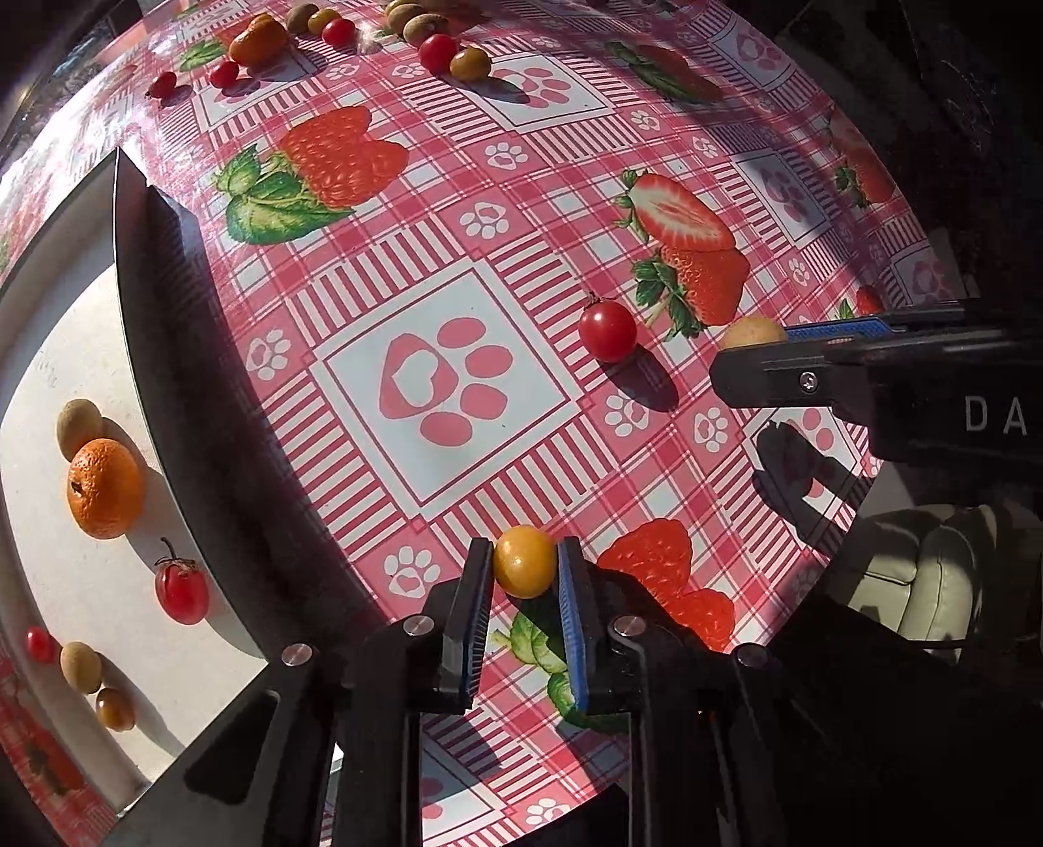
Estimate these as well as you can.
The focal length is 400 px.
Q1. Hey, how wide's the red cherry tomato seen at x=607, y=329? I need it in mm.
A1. 22 mm

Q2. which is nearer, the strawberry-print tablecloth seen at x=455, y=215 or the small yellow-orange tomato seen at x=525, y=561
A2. the small yellow-orange tomato

